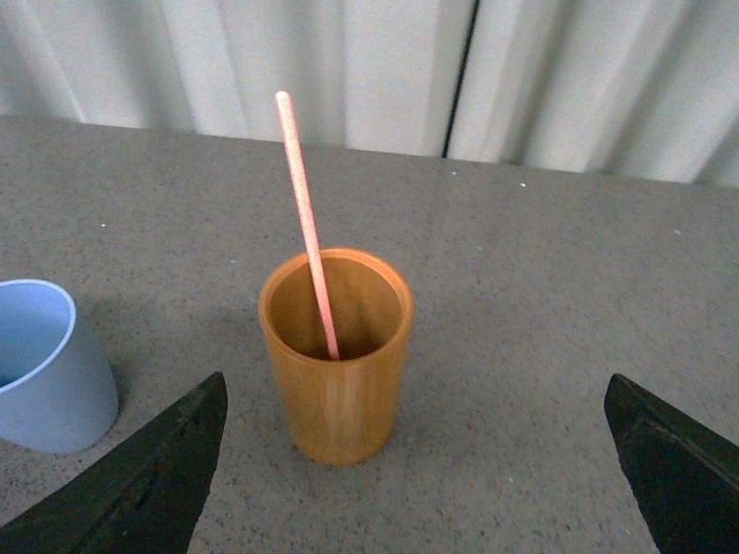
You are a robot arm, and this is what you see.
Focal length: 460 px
> fingers -> the blue cup: lateral, vertical, depth? Round it.
Left by 18 cm / down by 10 cm / forward by 11 cm
